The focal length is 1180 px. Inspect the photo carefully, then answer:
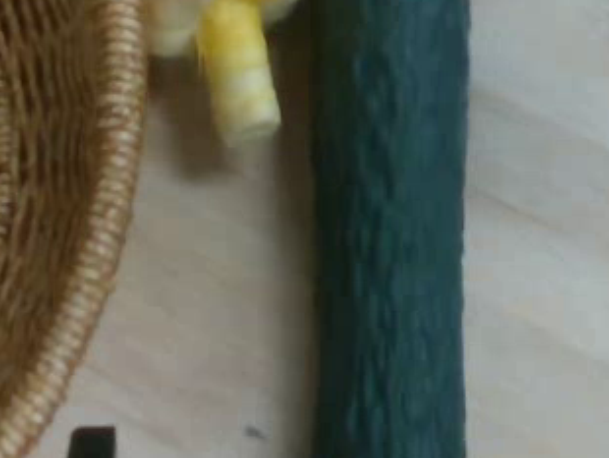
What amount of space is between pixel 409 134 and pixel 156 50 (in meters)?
0.066

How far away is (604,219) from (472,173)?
0.034 m

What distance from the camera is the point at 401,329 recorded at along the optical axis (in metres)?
0.277

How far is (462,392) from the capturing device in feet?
0.940

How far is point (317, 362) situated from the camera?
1.007 ft

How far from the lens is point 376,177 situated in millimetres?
280

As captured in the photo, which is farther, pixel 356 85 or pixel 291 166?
pixel 291 166

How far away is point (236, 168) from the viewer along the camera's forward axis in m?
0.316

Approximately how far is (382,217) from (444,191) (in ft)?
0.056

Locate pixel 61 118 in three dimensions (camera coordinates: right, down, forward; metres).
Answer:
(-0.064, -0.029, 0.308)

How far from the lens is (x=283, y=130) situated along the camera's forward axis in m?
0.317

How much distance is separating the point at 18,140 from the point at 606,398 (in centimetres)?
16.4

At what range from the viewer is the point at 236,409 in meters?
0.306

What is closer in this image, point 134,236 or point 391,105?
point 391,105

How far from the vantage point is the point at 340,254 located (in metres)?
0.283

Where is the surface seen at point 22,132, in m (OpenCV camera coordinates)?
(-0.075, -0.026, 0.312)

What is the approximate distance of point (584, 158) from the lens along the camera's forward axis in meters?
0.313

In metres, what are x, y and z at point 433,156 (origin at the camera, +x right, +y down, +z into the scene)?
(0.030, -0.017, 0.284)

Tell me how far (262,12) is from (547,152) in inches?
3.23

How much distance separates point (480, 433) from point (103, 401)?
0.096 metres
